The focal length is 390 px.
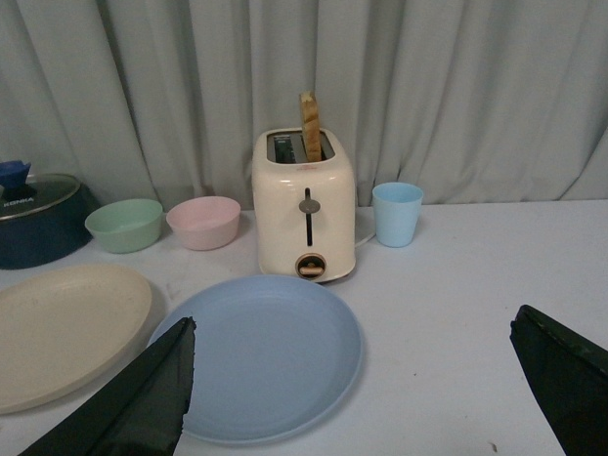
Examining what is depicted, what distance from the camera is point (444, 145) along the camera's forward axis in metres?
0.657

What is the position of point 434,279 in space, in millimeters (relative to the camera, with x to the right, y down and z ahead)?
(182, 72, 540)

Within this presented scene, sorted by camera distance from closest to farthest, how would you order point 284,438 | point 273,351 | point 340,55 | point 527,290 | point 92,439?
point 92,439, point 284,438, point 273,351, point 527,290, point 340,55

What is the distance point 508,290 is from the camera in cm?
51.8

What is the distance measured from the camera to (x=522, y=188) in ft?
2.336

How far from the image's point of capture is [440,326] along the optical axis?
46.2cm

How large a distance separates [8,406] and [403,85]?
0.619m

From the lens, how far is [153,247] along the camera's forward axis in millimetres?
629

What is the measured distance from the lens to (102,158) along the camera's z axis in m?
0.668

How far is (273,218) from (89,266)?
282 millimetres

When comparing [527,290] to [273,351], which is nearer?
[273,351]

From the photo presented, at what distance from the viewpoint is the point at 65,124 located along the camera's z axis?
625mm

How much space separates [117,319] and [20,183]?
0.304 m

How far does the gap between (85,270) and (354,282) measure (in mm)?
379

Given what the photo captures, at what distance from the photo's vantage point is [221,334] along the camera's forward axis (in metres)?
0.452

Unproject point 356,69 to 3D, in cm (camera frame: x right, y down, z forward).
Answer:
(7.7, -23.4, 57.6)

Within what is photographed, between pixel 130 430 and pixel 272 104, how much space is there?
607 mm

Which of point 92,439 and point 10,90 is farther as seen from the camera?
point 10,90

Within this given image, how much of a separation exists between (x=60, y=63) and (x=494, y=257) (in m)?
0.707

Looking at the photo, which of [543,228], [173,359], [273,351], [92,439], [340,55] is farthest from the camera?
[543,228]

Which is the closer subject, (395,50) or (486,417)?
(486,417)

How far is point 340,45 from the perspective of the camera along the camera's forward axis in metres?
0.561

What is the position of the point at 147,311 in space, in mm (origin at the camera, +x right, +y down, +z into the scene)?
(-189, 102, 468)
